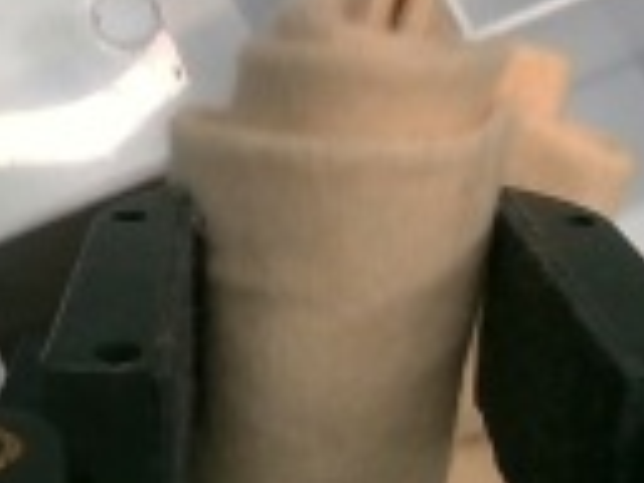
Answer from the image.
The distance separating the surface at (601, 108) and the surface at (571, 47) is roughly 3.9 cm.
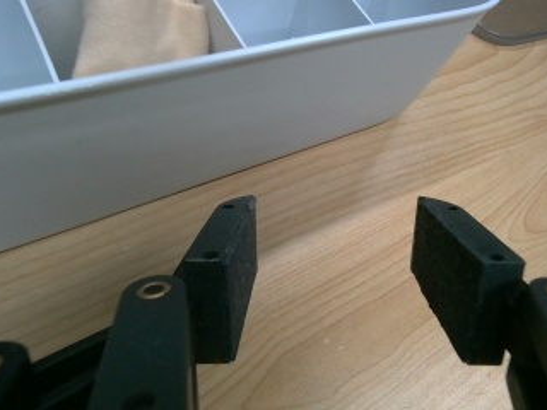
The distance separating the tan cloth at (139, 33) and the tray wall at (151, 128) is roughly 4.8 cm.
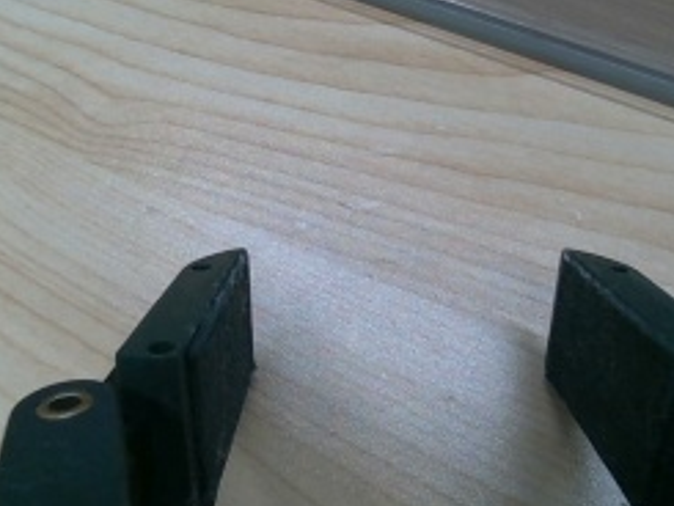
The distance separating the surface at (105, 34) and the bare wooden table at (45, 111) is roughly 2.8 cm.
